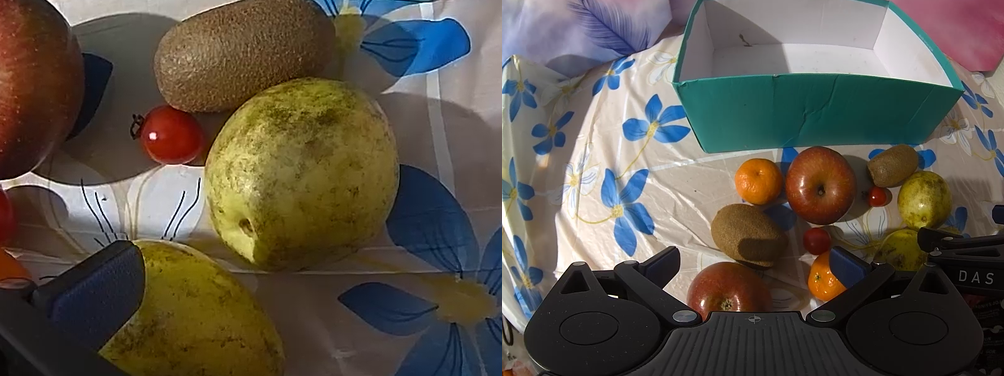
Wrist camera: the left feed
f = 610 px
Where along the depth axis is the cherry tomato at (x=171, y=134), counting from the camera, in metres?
Estimated at 0.211 metres.
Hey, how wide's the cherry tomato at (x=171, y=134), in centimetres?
It measures about 2.5 centimetres.
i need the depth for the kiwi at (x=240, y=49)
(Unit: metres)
Looks like 0.197 metres.
